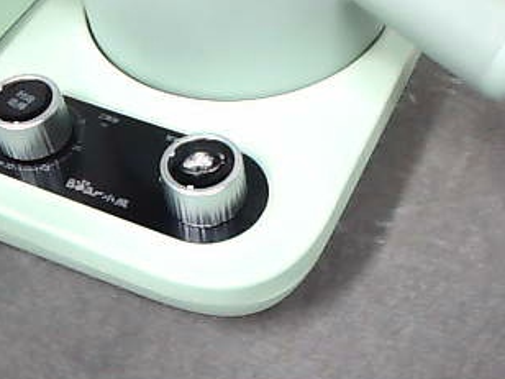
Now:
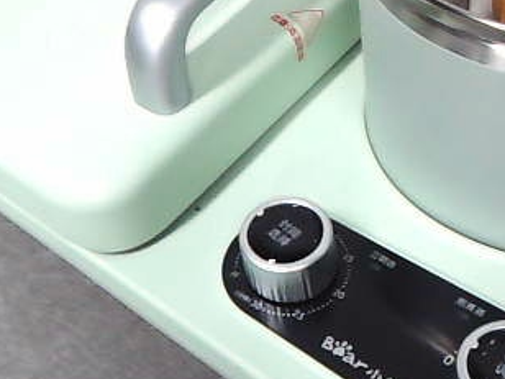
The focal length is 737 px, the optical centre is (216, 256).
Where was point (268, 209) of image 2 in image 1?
[6, 85]
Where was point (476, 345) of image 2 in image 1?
[173, 154]
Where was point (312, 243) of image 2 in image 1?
[44, 104]
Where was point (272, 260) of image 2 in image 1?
[14, 121]
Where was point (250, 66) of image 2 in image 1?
out of view
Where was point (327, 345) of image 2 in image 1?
[70, 184]
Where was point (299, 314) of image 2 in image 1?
[45, 167]
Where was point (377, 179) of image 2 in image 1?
[99, 62]
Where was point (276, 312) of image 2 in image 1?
[26, 169]
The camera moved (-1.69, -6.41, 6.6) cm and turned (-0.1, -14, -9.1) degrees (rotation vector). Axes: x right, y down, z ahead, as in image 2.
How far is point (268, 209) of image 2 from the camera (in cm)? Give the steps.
In image 1: (6, 85)
Lens distortion: small
Without the rotation = (6, 85) rotated by (0.1, 14, 9.1) degrees = (219, 73)
Shift in y = 73 - 209 = -136 px
Pixels from centre = 73 - 256 = -183 px
Depth = (focal length * move down - pixels from centre * move ahead) / shift = (737 * (-6.41) - (-183) * 6.6) / (-136) = (-4724.17 - (-1207.8)) / (-136) = -3516.37 / (-136) = 25.9 cm
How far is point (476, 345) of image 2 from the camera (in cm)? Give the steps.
In image 1: (173, 154)
Lens distortion: small
Without the rotation = (173, 154) rotated by (0.1, 14, 9.1) degrees = (371, 160)
Shift in y = 160 - 345 = -185 px
Pixels from centre = 160 - 256 = -96 px
Depth = (focal length * move down - pixels from centre * move ahead) / shift = (737 * (-6.41) - (-96) * 6.6) / (-185) = (-4724.17 - (-633.6)) / (-185) = -4090.57 / (-185) = 22.1 cm
